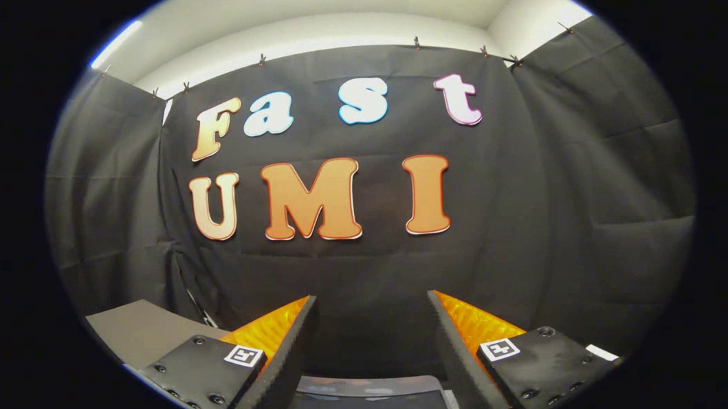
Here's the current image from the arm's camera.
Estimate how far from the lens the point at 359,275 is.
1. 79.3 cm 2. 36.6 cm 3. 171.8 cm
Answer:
1
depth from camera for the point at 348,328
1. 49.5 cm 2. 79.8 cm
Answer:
2
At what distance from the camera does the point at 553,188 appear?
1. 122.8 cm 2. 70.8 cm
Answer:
2
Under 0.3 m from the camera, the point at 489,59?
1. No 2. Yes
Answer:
1
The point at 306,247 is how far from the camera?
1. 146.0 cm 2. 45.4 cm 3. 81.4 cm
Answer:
3
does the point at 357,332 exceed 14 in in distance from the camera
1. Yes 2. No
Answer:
1
